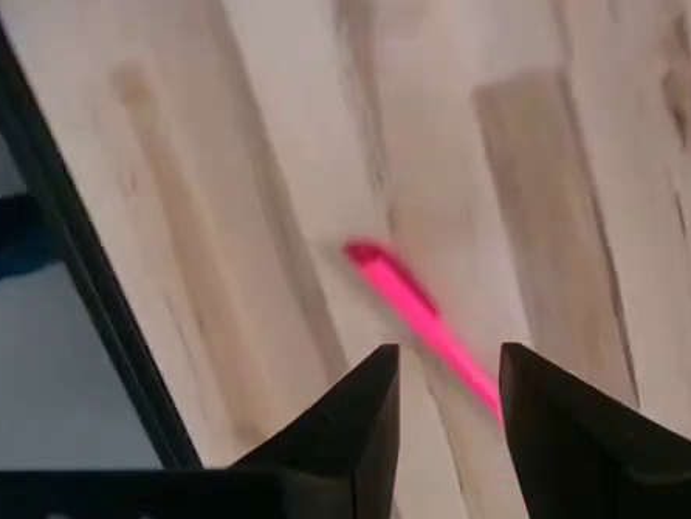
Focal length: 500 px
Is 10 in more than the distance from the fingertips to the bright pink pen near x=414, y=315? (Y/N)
Y
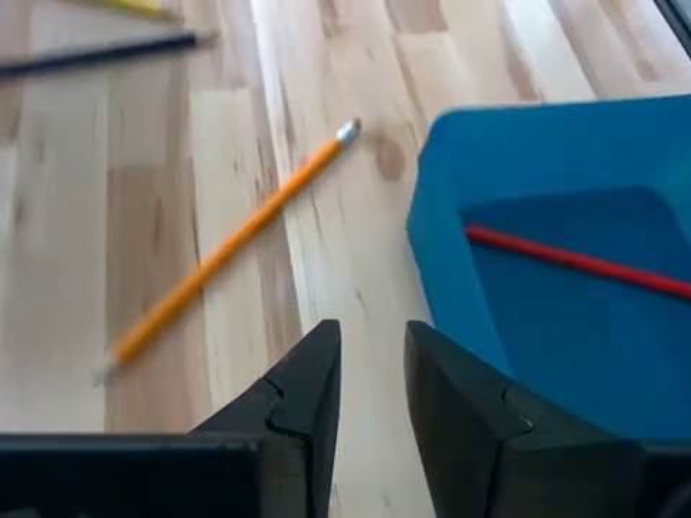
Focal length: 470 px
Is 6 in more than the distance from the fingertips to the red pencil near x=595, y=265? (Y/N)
N
